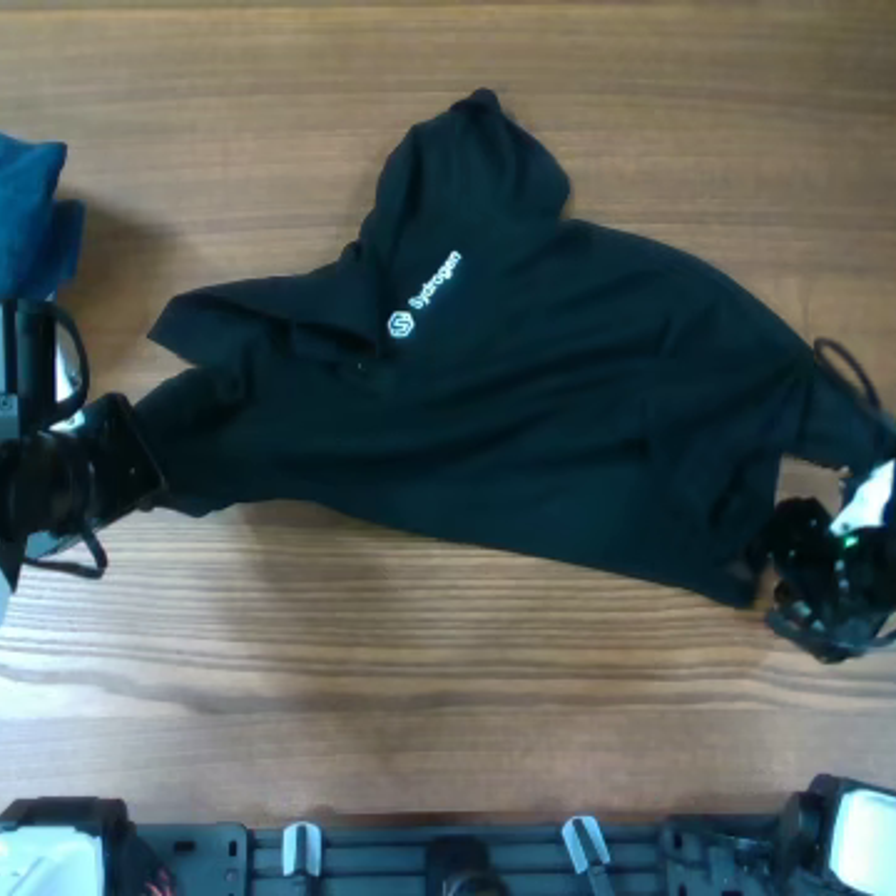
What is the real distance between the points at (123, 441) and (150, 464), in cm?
2.2
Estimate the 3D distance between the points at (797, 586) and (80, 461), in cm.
48.2
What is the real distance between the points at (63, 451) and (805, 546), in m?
0.50
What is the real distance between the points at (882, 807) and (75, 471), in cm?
49.1
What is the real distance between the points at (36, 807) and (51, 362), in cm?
29.0
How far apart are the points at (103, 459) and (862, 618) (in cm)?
52.8
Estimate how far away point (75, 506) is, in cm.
63.5
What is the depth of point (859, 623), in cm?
79.9
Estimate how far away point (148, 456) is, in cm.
67.7
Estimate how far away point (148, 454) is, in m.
0.68
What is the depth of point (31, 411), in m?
0.60
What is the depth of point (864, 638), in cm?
79.8
